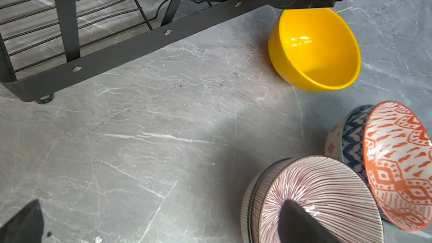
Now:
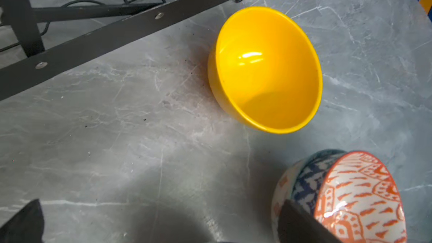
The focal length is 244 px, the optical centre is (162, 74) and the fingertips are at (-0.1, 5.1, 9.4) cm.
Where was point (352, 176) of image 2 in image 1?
[389, 129]
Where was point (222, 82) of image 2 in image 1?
[286, 51]
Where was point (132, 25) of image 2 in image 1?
[220, 10]
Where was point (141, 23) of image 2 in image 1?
[226, 9]
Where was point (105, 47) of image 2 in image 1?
[201, 26]
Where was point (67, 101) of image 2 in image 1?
[167, 68]
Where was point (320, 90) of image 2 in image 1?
[359, 63]
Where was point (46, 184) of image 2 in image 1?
[158, 123]
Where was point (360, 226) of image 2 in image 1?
[399, 170]
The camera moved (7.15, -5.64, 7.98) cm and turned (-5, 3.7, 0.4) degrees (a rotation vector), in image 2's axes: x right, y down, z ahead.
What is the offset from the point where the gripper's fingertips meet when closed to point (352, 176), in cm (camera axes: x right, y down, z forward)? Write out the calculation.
Match in image 1: (389, 129)
Lens distortion: small
Corrected for the turn = (389, 129) rotated by (5, -3.7, -0.4) degrees = (359, 103)
Shift in y = 103 - 176 = -73 px
Pixels from centre = 103 - 74 = 29 px
Depth = (focal length * move down - pixels from centre * move ahead) / shift = (244 * (-5.64) - 29 * 7.98) / (-73) = (-1376.16 - 231.42) / (-73) = -1607.58 / (-73) = 22.0 cm
Right of the camera ≈ 17.1 cm
Down from the camera ≈ 8.6 cm
Offset = (right, down, depth) - fingertips = (17.1, 8.6, 22.0) - (-0.1, 5.1, 9.4) = (17.2, 3.5, 12.6) cm
Would closing now pinch that exact spot? no
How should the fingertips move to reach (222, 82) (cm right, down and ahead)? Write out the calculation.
Match in image 1: (286, 51)
Lens distortion: small
Corrected for the turn = (286, 51) rotated by (5, -3.7, -0.4) degrees = (268, 30)
Shift in y = 30 - 82 = -52 px
Pixels from centre = 30 - 74 = -44 px
Depth = (focal length * move down - pixels from centre * move ahead) / shift = (244 * (-5.64) - (-44) * 7.98) / (-52) = (-1376.16 - (-351.12)) / (-52) = -1025.04 / (-52) = 19.7 cm
Right of the camera ≈ 4.9 cm
Down from the camera ≈ 0.5 cm
Offset = (right, down, depth) - fingertips = (4.9, 0.5, 19.7) - (-0.1, 5.1, 9.4) = (5.0, -4.6, 10.3) cm
Would closing now pinch that exact spot? no
